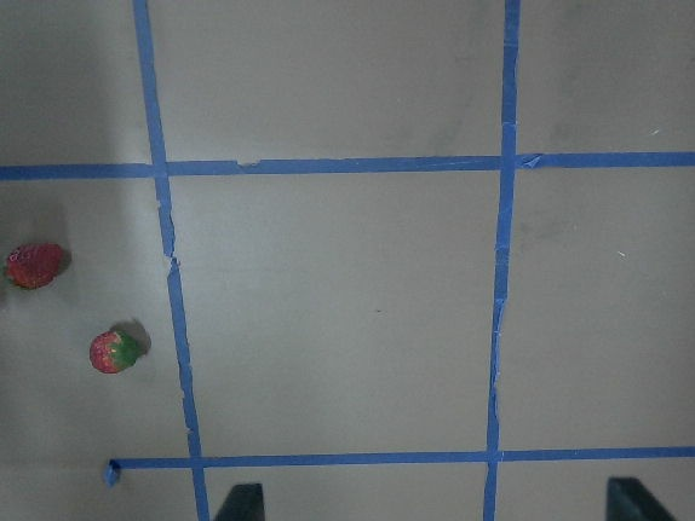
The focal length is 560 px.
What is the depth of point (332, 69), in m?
0.373
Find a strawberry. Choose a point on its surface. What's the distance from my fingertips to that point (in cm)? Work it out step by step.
Where the fingertips would meet: at (432, 494), depth ≈ 16.0 cm
Strawberry: at (33, 262), depth ≈ 38.4 cm
Forward = object depth - fingertip depth = 38.4 - 16.0 = 22.4 cm
Right of the fingertips ≈ -25.6 cm
Down from the fingertips ≈ -7.8 cm
Distance = √(forward² + right² + down²) = √(22.4² + (-25.6)² + (-7.8)²) = 34.9 cm
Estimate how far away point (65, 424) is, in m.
0.447
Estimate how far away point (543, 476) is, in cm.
46.9
